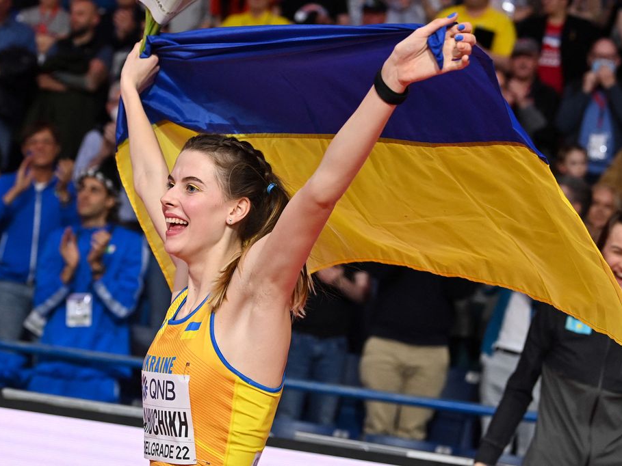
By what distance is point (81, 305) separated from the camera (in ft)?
40.5

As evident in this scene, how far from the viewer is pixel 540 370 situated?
7312 millimetres

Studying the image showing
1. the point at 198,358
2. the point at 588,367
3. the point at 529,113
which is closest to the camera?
the point at 198,358

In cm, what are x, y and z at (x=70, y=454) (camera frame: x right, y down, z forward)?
(-91, 84, 701)

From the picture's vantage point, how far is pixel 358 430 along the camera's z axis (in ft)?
41.3

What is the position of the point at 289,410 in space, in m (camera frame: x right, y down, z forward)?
(-0.14, 1.13, 11.82)

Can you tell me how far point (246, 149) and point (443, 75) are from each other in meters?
0.66

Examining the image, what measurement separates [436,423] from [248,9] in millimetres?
5221

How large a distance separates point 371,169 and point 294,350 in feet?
18.2

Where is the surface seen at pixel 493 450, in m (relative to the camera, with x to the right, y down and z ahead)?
(0.70, 0.84, 7.17)

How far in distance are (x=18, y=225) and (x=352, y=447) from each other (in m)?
6.16

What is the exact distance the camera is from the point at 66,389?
39.6 ft

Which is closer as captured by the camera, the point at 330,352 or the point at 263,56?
the point at 263,56

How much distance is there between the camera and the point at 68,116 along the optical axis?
15.6 m

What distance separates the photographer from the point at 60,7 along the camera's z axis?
701 inches

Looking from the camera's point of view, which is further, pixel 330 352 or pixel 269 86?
pixel 330 352

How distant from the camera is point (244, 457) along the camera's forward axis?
16.5 feet

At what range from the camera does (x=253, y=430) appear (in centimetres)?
502

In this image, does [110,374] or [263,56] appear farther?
[110,374]

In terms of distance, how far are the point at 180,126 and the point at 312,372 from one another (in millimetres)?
4985

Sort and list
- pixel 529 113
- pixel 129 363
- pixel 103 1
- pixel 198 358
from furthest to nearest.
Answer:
1. pixel 103 1
2. pixel 529 113
3. pixel 129 363
4. pixel 198 358

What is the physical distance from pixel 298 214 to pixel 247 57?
2.12 m

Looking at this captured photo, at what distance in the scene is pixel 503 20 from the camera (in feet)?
48.9
